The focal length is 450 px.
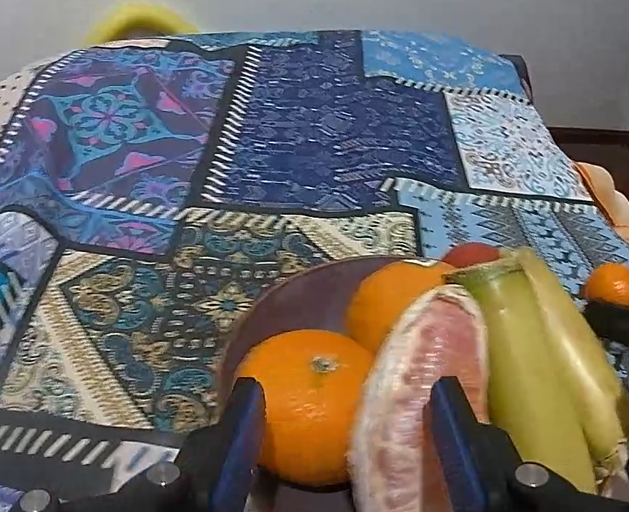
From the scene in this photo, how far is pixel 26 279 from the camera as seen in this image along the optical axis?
0.226m

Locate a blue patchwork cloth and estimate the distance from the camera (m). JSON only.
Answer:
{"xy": [130, 213], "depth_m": 0.291}

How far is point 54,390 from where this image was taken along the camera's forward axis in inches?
7.36

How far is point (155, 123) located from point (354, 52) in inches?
8.93

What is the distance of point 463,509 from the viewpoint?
0.238 ft

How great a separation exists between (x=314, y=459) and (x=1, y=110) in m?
0.408

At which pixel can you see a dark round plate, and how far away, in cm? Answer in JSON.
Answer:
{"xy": [269, 308], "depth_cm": 22.9}

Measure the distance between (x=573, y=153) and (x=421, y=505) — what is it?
6.277 feet

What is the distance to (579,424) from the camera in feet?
0.468

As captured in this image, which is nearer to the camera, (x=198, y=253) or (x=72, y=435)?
(x=72, y=435)

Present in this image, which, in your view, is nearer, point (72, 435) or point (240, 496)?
point (240, 496)

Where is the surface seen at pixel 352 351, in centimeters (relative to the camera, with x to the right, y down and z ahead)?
(1.4, 3.6, 16.6)

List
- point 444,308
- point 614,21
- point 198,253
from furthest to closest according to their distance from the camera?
point 614,21 → point 198,253 → point 444,308

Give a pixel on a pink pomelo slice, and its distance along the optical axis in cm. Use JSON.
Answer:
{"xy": [408, 418], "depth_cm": 12.7}

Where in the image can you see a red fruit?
(470, 255)

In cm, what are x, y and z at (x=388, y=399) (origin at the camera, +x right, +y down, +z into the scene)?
(2.2, 4.4, 13.1)

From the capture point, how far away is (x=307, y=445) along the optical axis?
0.145 meters

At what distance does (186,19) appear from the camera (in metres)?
1.038

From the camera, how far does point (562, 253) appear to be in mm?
285

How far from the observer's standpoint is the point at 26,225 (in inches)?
9.41

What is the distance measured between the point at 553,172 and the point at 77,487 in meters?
0.421
